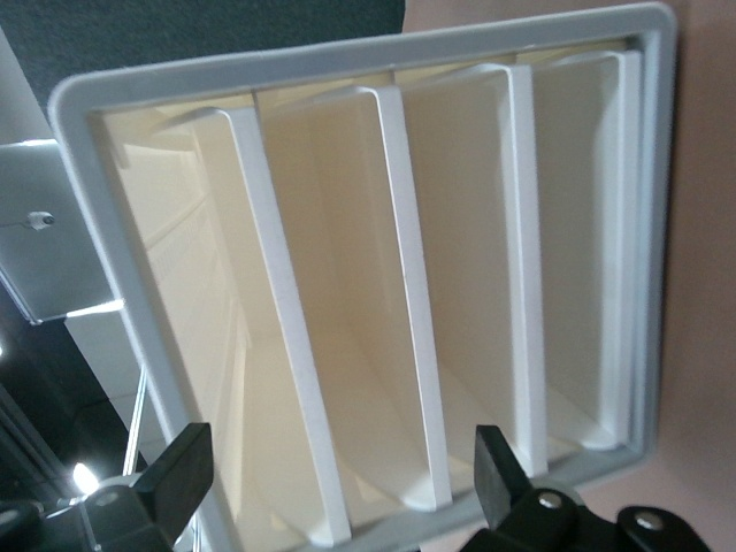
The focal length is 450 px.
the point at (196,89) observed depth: 18 centimetres
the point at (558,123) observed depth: 24 centimetres
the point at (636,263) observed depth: 27 centimetres
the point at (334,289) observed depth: 59 centimetres
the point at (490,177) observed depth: 25 centimetres
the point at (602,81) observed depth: 24 centimetres
